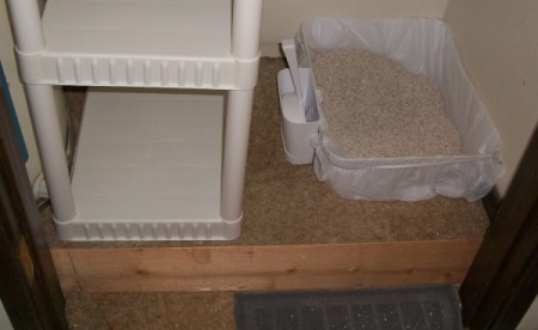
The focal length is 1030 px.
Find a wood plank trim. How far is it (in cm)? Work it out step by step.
Location: (263, 268)
Edges: (59, 272), (471, 261)
Size in pixels = sqrt((471 - 59)^2 + (272 - 261)^2) = 412 px
Real size: about 83.5 cm
Depth = focal length * real size / size in pixels = 1030 * 83.5 / 412 = 208.8 cm
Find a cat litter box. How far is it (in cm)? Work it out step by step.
Location: (396, 169)
Edges: (283, 44), (499, 176)
Size in pixels = sqrt((499 - 283)^2 + (176 - 44)^2) = 253 px
Real size: about 53.4 cm
Depth = focal length * real size / size in pixels = 1030 * 53.4 / 253 = 217.4 cm
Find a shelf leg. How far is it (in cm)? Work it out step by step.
Location: (52, 150)
Edges: (38, 85), (66, 221)
Size in pixels = sqrt((66 - 38)^2 + (221 - 85)^2) = 139 px
Real size: about 24.9 cm
Depth = focal length * real size / size in pixels = 1030 * 24.9 / 139 = 184.5 cm
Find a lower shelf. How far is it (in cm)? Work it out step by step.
Location: (150, 167)
Edges: (85, 239), (214, 93)
Size in pixels = sqrt((214 - 85)^2 + (239 - 93)^2) = 195 px
Real size: about 39.8 cm
Depth = focal length * real size / size in pixels = 1030 * 39.8 / 195 = 210.2 cm
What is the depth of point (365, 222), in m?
2.106
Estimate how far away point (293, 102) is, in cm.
214.3
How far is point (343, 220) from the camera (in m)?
2.108
